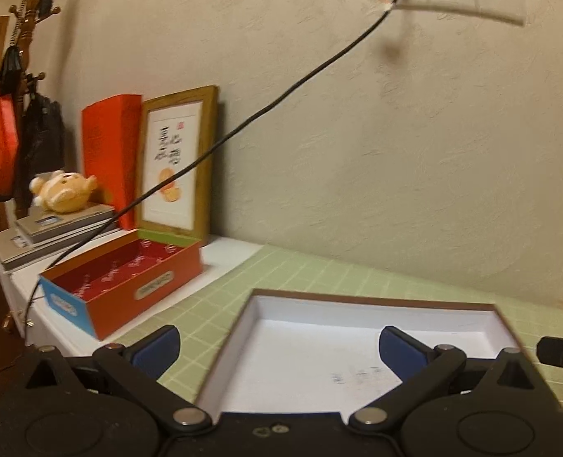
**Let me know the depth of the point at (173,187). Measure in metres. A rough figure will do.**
0.67 m

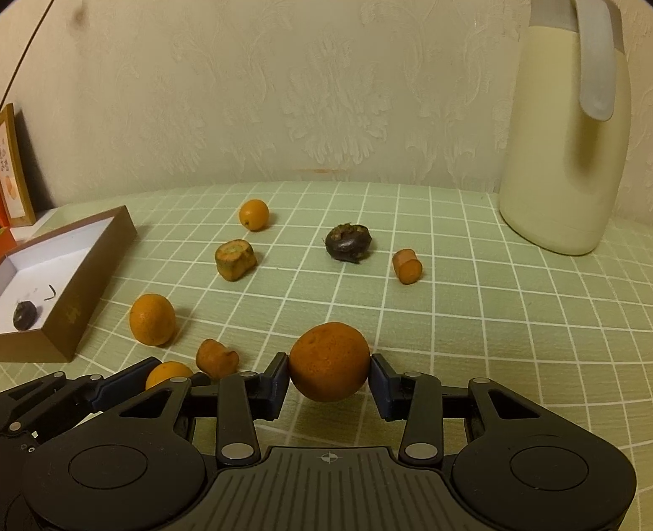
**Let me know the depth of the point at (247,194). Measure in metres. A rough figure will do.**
0.40 m

